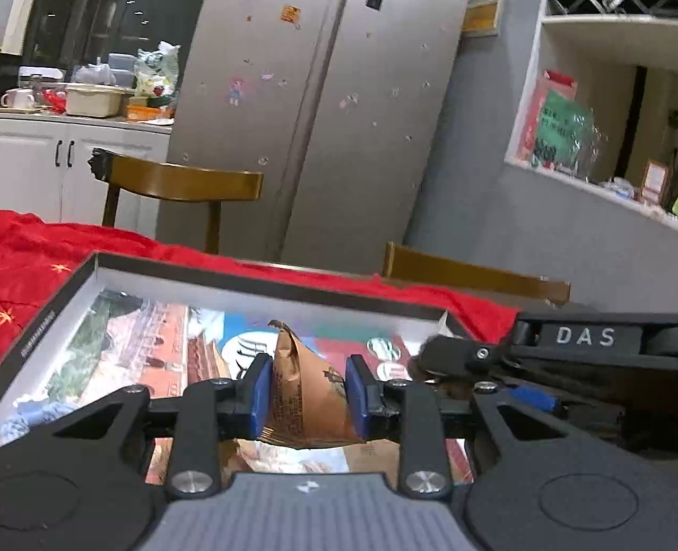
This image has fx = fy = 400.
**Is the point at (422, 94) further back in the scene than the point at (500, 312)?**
Yes

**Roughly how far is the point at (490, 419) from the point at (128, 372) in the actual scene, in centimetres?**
22.0 cm

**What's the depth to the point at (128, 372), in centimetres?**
22.1 cm

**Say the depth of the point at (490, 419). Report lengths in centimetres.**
8.0 cm

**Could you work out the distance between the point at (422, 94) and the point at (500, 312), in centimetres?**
110.1 cm

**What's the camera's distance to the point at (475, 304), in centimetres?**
48.3 cm

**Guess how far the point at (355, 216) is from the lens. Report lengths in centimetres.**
144.2 cm

